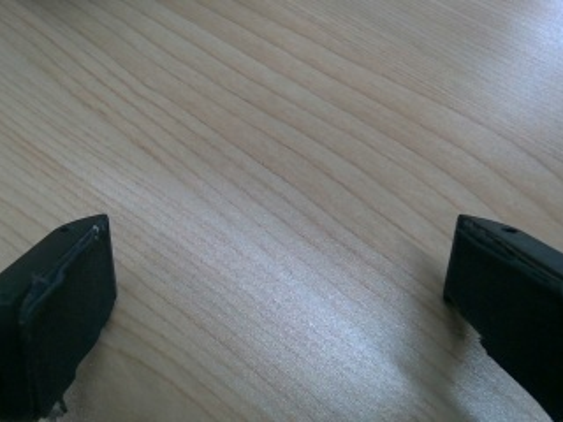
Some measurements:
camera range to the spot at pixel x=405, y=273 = 10.6 cm
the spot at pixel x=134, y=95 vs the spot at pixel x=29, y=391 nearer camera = The spot at pixel x=29, y=391
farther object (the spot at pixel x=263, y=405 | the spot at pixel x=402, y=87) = The spot at pixel x=402, y=87
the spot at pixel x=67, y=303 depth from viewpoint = 6.4 cm
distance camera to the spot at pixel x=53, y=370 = 6.1 cm
